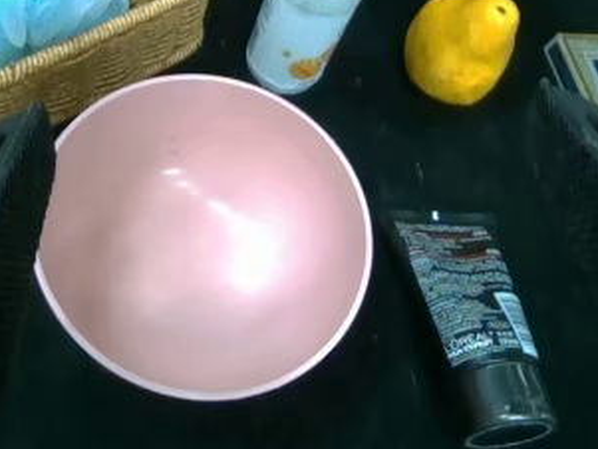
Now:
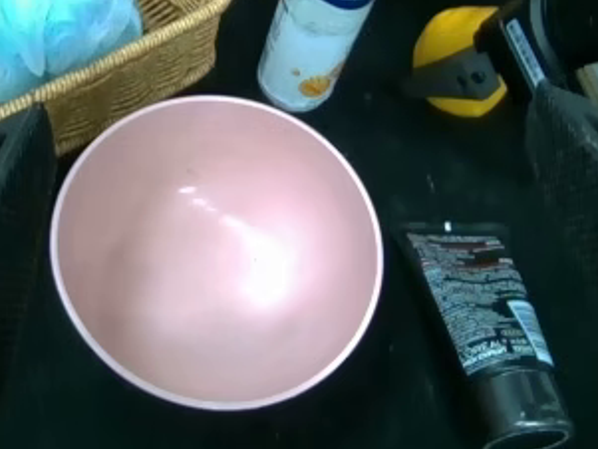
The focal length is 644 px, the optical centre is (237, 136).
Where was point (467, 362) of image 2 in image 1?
[452, 354]
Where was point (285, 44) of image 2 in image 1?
[276, 23]
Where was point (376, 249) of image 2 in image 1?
[366, 238]
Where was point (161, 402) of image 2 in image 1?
[144, 392]
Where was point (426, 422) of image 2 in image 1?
[408, 412]
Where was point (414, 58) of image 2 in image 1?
[406, 43]
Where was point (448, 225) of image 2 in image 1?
[435, 214]
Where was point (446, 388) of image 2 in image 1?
[429, 378]
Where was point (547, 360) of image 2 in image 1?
[532, 353]
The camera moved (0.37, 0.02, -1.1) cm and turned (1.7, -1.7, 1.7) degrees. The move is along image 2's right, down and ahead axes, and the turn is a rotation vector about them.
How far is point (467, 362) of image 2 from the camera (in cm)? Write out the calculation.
In image 1: (452, 354)
Lens distortion: small
With the camera's turn undone = (452, 354) rotated by (-1.7, 1.7, -1.7) degrees = (483, 371)
Parallax in x = 483 - 467 = 16 px
Pixels from centre = 483 - 237 = 246 px
Depth = (focal length * move right - pixels from centre * move ahead) / parallax = (644 * 0.37 - 246 * (-1.1)) / 16 = (238.28 - (-270.6)) / 16 = 508.88 / 16 = 31.8 cm
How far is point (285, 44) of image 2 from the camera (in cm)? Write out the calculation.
In image 1: (276, 23)
Lens distortion: small
With the camera's turn undone = (276, 23) rotated by (-1.7, 1.7, -1.7) degrees = (292, 41)
Parallax in x = 292 - 285 = 7 px, too small to triangulate
Depth ~ 37.0 cm
